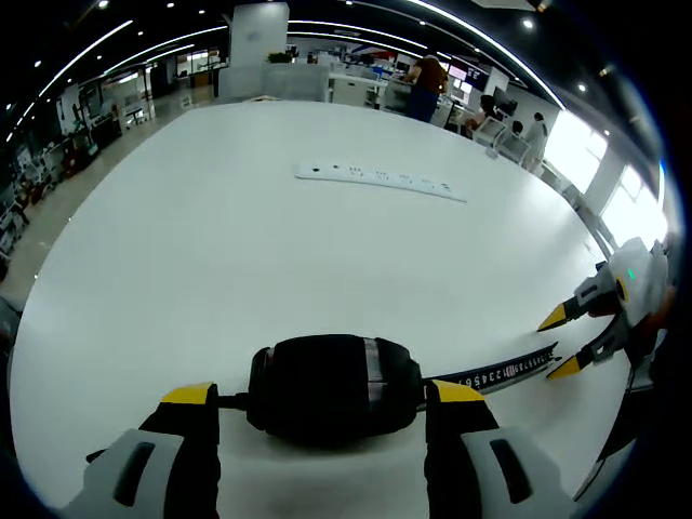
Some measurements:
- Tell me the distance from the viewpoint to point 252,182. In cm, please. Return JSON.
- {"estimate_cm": 28.4}
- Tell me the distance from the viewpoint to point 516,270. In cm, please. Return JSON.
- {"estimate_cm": 25.8}
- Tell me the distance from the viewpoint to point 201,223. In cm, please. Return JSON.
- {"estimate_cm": 22.7}
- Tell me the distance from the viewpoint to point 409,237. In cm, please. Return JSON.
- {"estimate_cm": 25.5}
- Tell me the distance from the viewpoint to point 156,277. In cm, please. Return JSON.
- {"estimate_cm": 17.8}
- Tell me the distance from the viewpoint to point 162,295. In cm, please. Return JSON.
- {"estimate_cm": 16.9}
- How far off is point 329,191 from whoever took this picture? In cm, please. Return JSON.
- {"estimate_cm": 28.8}
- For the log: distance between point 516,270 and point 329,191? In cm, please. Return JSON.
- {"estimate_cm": 29.9}
